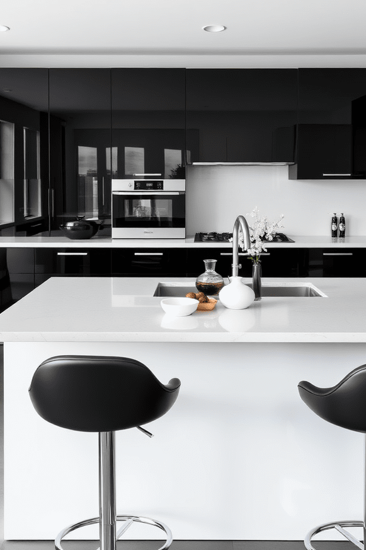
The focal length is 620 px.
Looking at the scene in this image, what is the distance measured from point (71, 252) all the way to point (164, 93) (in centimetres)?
161

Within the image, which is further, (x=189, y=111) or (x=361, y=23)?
(x=189, y=111)

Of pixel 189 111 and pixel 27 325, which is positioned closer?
pixel 27 325

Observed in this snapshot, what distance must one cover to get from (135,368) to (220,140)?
3928mm

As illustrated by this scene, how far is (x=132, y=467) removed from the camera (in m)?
2.55

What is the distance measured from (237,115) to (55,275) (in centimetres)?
214

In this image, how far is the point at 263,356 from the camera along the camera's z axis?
8.24 ft

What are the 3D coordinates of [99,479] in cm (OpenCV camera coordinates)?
(-28, 67, 209)

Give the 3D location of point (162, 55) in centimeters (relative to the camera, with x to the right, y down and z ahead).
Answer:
(-18, -197, 546)

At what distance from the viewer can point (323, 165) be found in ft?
17.8

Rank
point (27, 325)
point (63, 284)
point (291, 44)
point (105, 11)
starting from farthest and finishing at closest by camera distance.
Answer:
point (291, 44)
point (105, 11)
point (63, 284)
point (27, 325)

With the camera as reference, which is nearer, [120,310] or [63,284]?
[120,310]

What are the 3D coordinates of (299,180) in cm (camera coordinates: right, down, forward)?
(109, -88, 572)

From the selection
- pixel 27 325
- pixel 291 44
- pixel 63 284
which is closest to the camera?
pixel 27 325

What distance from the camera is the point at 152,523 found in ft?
7.31

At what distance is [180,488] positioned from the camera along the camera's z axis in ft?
8.38

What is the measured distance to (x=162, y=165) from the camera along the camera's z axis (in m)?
5.45

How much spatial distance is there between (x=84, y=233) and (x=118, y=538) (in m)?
3.69

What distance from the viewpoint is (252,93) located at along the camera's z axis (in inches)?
211

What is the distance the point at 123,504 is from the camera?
2.56 m

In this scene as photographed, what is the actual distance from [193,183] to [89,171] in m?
0.99

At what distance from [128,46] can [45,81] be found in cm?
84

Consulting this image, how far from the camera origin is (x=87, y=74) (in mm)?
5376
